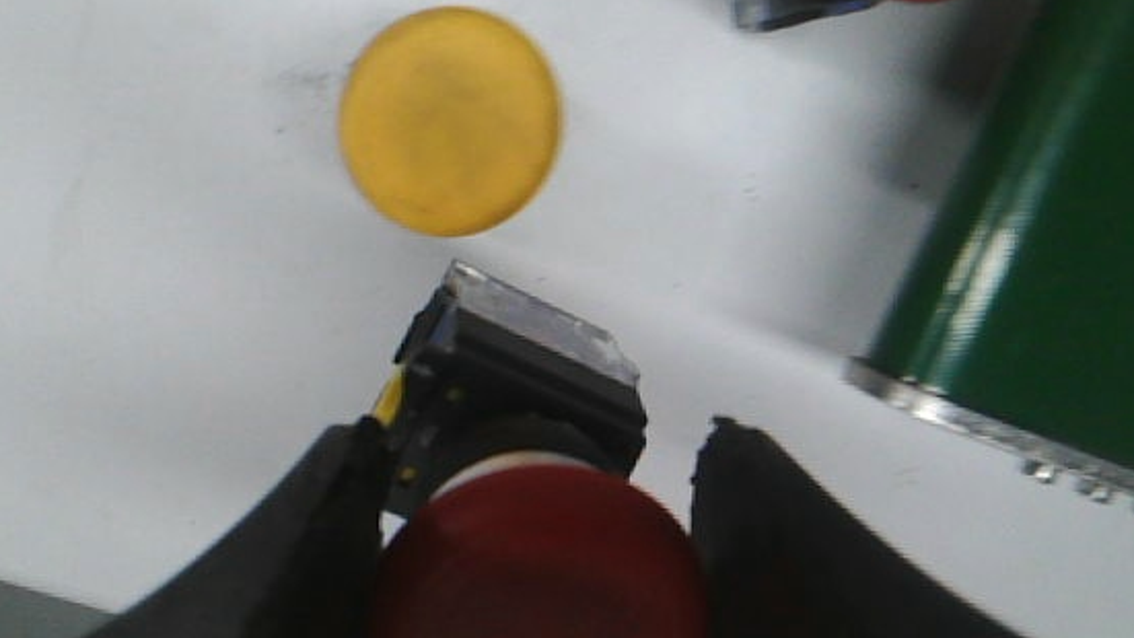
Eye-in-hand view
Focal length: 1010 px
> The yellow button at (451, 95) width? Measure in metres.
About 0.036 m, judging by the image.
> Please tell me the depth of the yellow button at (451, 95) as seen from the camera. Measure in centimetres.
That's 16.7 cm.
